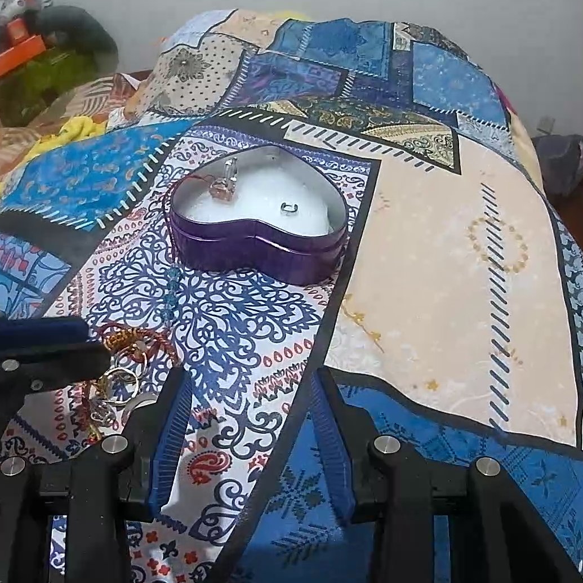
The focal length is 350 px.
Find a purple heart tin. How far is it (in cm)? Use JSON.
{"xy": [296, 244], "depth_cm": 17.2}
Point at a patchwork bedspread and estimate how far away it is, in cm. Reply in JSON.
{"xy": [464, 318], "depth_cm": 17.1}
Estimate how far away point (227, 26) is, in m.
0.61
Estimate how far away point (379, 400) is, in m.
0.13
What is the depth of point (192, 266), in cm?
19.9
